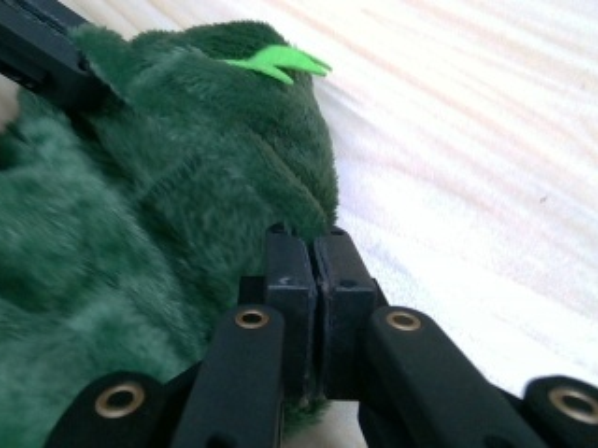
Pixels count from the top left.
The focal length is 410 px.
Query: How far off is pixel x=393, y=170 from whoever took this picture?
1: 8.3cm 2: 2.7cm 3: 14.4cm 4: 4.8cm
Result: 3
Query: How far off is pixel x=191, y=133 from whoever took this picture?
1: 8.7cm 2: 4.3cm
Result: 1
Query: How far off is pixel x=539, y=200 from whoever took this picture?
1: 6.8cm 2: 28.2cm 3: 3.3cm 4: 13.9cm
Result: 4
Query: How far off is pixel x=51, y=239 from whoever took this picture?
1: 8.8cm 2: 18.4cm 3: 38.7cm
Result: 1
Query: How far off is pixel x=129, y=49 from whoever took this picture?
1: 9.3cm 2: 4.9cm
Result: 1
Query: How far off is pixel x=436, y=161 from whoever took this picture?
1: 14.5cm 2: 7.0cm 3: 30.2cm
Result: 1
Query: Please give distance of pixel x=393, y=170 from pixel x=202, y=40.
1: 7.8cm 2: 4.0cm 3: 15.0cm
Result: 1
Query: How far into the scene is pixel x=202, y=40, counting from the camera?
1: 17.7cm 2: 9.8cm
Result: 2
